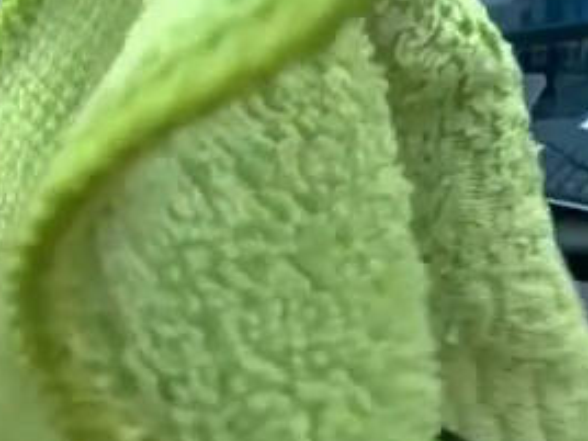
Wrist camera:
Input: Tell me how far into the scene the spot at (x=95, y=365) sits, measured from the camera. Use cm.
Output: 6.5 cm.
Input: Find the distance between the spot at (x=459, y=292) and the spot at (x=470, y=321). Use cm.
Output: 0.4 cm.
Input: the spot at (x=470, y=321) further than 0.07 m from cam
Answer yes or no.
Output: Yes.
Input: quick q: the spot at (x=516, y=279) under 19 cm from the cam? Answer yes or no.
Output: Yes.
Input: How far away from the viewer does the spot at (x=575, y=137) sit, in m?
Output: 1.040 m.
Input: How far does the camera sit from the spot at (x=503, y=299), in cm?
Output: 10.7 cm.
